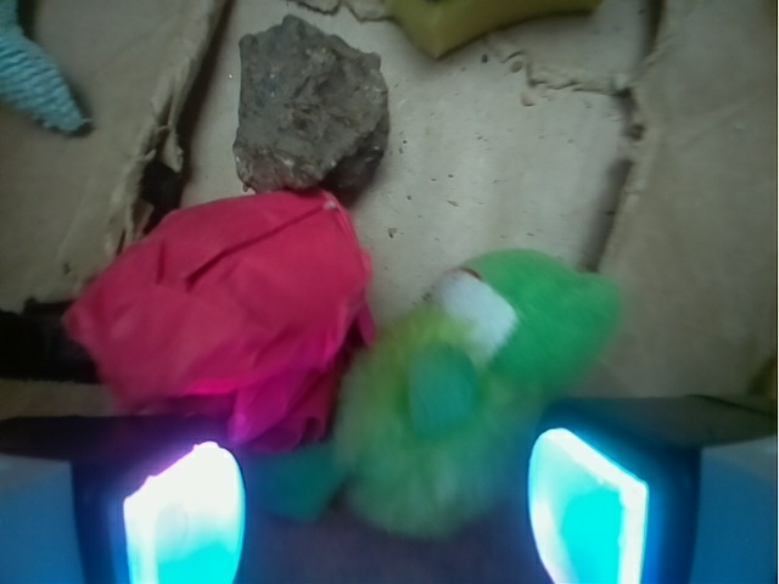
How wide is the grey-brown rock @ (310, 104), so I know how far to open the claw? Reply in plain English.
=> Around 0.031 m across.
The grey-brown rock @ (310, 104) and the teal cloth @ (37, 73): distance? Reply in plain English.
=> That's roughly 0.069 m.
